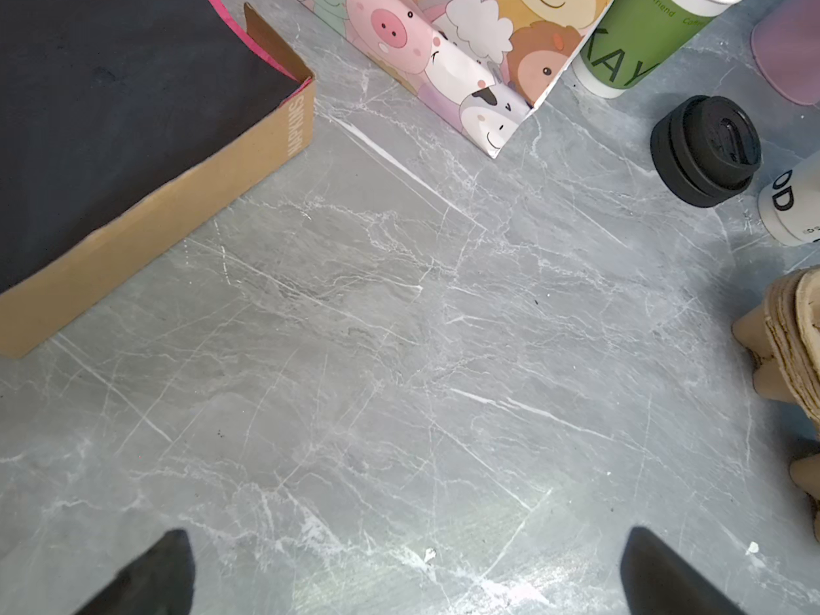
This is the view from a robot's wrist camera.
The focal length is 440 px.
ok so the loose black lid located at (706, 150) and the cartoon bag located at (451, 5), which one is further away from the camera in this shot
the loose black lid
What's the minimum gripper opening that fits around the loose black lid located at (706, 150)?
approximately 3.6 inches
